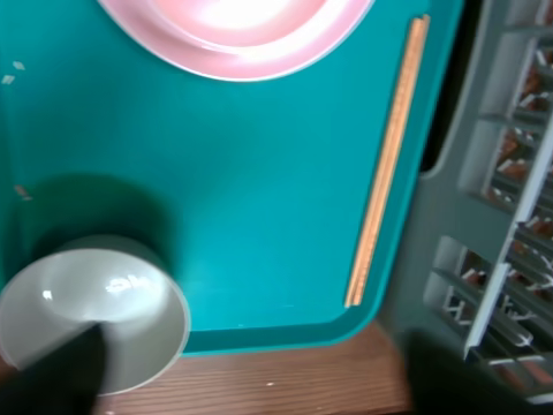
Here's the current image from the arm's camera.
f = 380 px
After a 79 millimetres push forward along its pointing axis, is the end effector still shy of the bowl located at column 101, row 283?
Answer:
yes
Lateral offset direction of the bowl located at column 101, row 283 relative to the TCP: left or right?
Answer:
left
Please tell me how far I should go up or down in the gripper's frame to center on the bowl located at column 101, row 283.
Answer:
down: 99 millimetres
